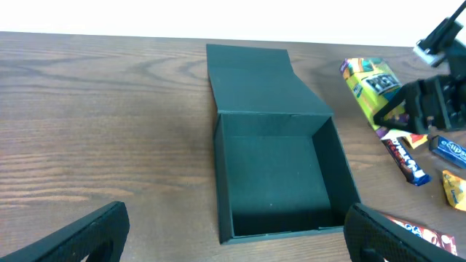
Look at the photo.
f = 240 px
What's the z-distance of the box @ (287, 192) from the camera? Answer in centimeters. Round it. Digits only.
41

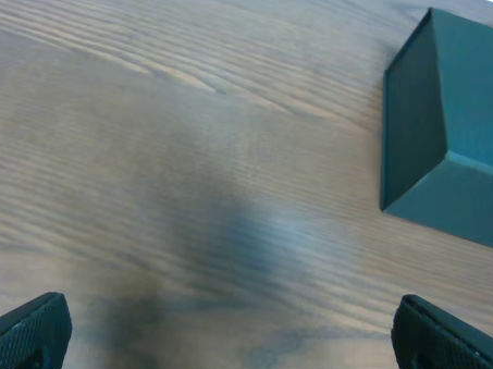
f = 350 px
What's the z-distance of the box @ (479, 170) from the camera? Answer in centimeters. Round it. Digits only.
23

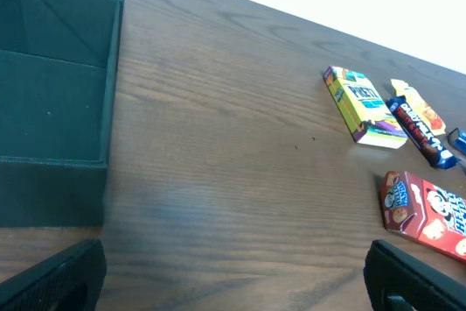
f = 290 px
What's the z-distance of the box @ (375, 130) from the camera? Answer in centimeters. Round it. Digits only.
38

